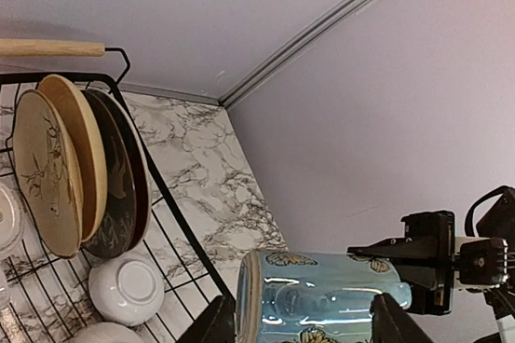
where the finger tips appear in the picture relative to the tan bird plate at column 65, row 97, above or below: below
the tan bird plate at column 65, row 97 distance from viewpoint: 25.9 centimeters
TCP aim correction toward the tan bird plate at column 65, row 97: 24.2 centimeters left, then 2.7 centimeters up
